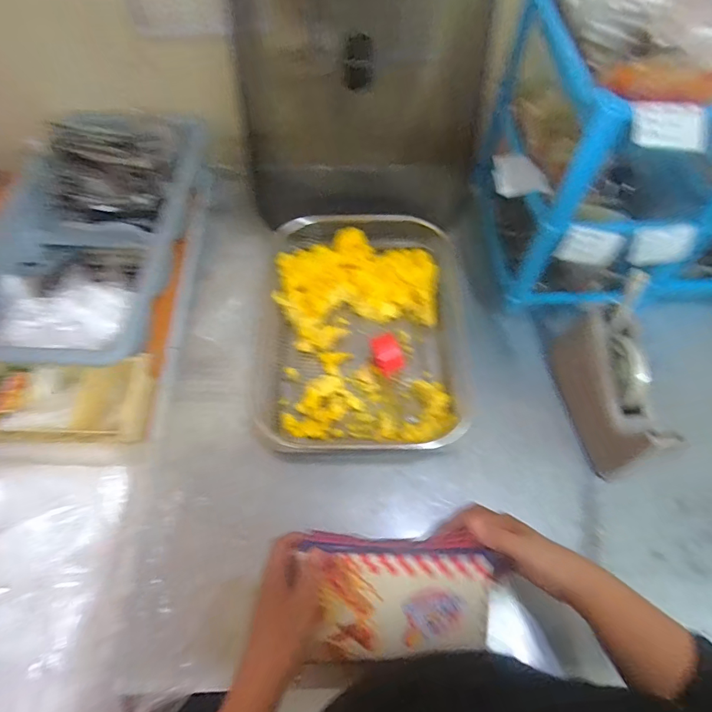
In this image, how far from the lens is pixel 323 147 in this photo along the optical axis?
0.90 metres

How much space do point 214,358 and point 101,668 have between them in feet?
1.22

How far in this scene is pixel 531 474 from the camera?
55.0 cm

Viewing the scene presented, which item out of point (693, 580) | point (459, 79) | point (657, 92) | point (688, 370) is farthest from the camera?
point (459, 79)

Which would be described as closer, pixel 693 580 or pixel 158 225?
pixel 693 580

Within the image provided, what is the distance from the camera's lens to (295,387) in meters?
0.60

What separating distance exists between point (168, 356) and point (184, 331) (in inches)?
1.82

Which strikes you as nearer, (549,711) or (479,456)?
(549,711)

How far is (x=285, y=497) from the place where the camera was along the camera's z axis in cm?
53.2

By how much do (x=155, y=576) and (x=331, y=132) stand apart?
0.82 metres

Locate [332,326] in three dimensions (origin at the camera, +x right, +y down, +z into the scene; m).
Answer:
(-0.035, -0.044, 0.638)

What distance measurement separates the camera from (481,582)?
0.39 metres

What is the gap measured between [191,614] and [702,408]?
0.69 meters

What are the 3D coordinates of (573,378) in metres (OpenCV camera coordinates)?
(0.287, 0.030, 0.569)

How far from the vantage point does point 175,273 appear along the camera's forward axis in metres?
0.70

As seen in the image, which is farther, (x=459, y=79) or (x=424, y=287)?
(x=459, y=79)

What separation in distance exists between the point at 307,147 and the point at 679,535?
0.89 meters

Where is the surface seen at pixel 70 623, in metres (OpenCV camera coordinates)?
(-0.304, 0.285, 0.461)

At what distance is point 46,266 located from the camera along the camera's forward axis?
677 mm

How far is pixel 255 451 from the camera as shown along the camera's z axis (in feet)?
1.84

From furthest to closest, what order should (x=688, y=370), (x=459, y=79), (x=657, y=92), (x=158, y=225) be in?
1. (x=459, y=79)
2. (x=158, y=225)
3. (x=688, y=370)
4. (x=657, y=92)

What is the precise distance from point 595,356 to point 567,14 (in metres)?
0.39

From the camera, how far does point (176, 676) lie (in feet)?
1.48
